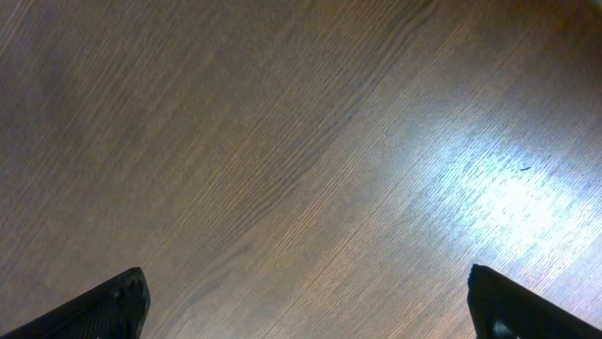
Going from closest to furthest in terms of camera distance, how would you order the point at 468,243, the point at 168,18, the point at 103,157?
1. the point at 168,18
2. the point at 103,157
3. the point at 468,243

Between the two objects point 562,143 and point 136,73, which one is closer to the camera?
point 136,73

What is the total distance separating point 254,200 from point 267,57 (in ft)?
0.430

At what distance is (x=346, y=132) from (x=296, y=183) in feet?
0.218

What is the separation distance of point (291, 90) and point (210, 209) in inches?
5.31

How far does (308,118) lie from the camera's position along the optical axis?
11.40 inches

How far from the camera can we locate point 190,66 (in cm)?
27.7

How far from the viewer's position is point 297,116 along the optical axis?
0.948ft

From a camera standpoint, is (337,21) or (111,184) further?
(111,184)

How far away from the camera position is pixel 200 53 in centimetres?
27.5

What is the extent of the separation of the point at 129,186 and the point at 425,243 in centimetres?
29.2

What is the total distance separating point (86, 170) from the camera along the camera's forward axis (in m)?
0.292

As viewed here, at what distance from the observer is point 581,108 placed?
29.6 centimetres

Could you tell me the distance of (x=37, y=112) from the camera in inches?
11.04

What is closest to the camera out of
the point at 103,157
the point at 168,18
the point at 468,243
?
the point at 168,18

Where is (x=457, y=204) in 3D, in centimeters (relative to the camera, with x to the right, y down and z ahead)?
(15.3, 3.5, 31.1)

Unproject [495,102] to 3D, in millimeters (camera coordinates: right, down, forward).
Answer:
(180, -62, 292)

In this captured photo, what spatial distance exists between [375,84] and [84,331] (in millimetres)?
269

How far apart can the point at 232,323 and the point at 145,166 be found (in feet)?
0.597

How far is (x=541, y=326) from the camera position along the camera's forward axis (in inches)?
2.59

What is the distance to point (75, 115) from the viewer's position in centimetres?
28.2

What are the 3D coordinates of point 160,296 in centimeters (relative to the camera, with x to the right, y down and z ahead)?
(-14.2, 12.8, 32.1)
